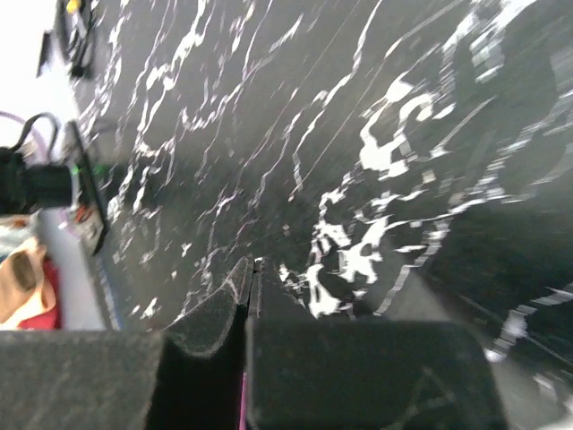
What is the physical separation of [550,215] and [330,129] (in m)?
0.10

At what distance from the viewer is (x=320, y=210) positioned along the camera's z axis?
0.21 metres

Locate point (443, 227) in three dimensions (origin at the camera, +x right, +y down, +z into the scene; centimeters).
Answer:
(6.4, 0.5, 16.1)

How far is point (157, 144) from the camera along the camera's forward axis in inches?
13.77

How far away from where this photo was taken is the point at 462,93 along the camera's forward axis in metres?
0.15

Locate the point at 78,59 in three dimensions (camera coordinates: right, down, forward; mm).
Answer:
(-267, -199, 487)

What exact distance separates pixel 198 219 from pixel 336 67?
163 mm

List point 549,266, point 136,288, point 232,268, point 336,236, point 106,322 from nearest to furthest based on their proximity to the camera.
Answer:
point 549,266, point 336,236, point 232,268, point 136,288, point 106,322

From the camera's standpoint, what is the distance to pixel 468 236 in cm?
15.4

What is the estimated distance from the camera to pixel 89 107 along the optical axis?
1.613 ft

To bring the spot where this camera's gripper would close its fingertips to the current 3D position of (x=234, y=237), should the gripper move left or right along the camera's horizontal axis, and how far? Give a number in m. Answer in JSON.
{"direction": "left", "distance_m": 0.024}

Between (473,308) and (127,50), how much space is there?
391 mm

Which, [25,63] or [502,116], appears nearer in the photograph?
[502,116]

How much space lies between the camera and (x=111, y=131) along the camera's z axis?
43.5 centimetres

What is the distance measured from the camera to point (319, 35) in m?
0.20

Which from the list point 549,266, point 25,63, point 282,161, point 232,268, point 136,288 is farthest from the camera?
point 25,63

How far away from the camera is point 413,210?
170 millimetres

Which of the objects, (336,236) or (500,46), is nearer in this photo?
(500,46)

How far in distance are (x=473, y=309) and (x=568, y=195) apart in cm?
5.4

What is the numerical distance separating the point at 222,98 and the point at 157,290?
0.653 ft

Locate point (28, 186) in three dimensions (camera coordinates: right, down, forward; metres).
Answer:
(-0.313, -0.034, 0.458)

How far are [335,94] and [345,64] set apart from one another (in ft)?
0.05

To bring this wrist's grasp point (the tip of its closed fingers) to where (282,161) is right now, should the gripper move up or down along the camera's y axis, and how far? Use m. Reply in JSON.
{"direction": "up", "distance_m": 0.051}

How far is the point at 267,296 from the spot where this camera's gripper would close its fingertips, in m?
0.05

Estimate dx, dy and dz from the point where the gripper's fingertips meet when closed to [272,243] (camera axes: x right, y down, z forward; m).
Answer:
(0.004, -0.002, 0.091)

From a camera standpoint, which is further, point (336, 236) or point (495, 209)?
point (336, 236)

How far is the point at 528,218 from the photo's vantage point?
0.455ft
